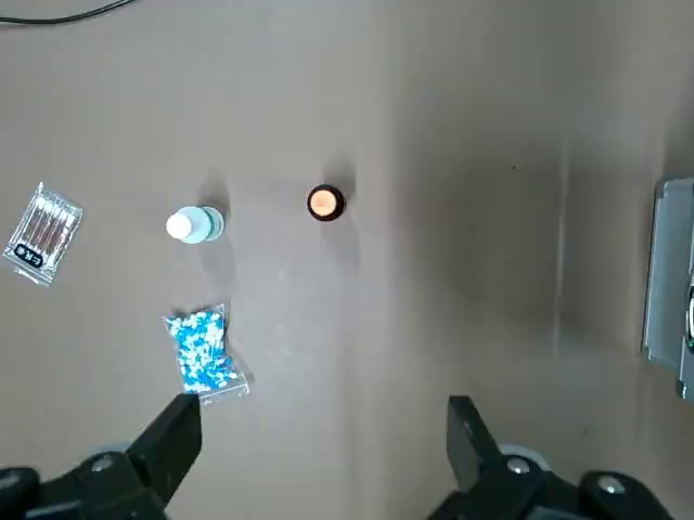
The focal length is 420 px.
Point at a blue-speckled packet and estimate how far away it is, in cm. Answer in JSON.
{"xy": [210, 374], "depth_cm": 60.1}
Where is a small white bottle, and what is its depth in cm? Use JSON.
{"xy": [193, 224], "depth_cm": 49.8}
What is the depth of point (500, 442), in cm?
61.0
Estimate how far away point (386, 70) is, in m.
0.55
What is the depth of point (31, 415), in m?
0.62
